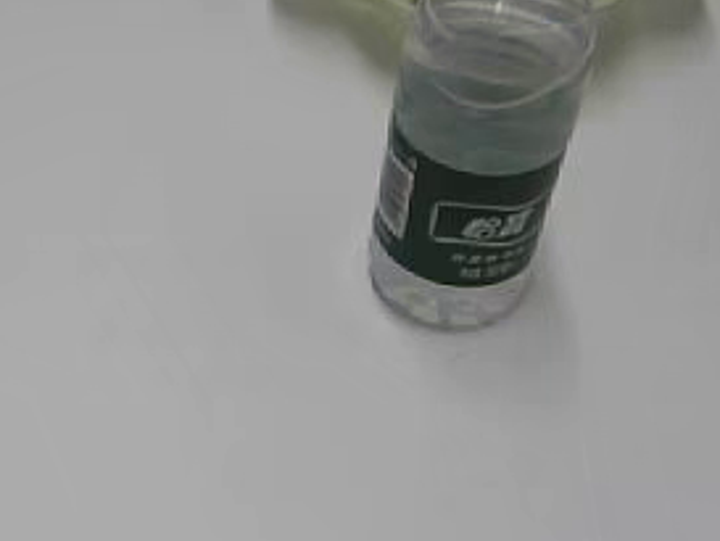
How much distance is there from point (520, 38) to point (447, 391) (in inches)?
4.92

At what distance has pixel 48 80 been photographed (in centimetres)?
53.7

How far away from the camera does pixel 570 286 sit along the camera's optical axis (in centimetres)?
48.2

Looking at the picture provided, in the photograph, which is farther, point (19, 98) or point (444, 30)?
point (19, 98)

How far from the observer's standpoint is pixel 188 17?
57.6 cm

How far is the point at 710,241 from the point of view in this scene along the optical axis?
50.5 centimetres

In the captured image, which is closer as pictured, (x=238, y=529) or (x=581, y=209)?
(x=238, y=529)

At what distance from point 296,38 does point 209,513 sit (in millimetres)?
249

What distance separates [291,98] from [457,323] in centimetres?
14.0

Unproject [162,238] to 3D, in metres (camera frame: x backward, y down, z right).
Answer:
(-0.479, -0.012, -0.074)

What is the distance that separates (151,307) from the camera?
0.455 m

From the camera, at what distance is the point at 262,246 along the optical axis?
18.93 inches

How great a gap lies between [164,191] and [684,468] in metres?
0.214

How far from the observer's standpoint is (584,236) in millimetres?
500

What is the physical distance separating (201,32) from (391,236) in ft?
0.581

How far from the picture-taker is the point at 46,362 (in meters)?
0.432

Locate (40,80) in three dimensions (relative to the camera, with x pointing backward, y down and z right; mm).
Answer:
(-537, -80, -133)

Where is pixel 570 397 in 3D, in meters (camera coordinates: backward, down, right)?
(-0.445, 0.043, 0.071)

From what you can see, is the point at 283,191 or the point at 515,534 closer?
the point at 515,534

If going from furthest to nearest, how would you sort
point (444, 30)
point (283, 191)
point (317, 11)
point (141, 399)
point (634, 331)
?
point (317, 11)
point (283, 191)
point (634, 331)
point (141, 399)
point (444, 30)

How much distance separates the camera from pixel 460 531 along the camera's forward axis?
40.3 cm

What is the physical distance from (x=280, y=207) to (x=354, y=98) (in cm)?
7.4

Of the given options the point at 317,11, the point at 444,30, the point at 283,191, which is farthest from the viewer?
the point at 317,11
